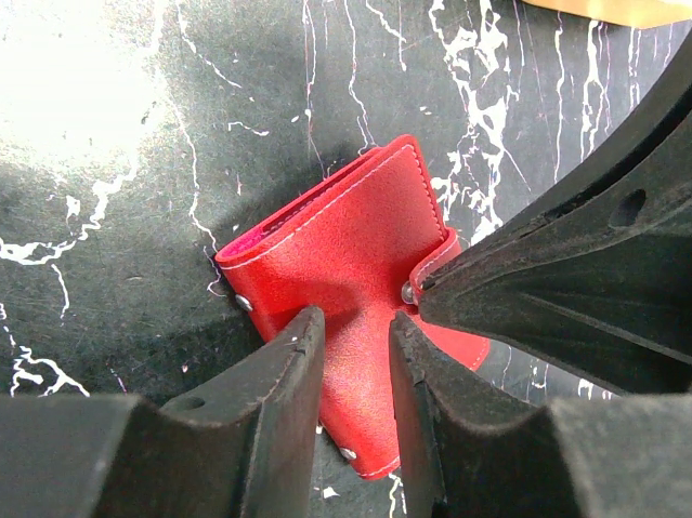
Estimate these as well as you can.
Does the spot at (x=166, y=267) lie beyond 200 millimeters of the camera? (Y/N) N
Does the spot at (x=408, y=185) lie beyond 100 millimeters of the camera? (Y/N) Y
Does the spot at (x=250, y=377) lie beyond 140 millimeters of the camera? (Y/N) N
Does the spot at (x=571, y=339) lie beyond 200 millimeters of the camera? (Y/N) N
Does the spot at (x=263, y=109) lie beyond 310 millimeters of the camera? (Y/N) N
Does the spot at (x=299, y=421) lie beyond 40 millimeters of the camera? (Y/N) Y
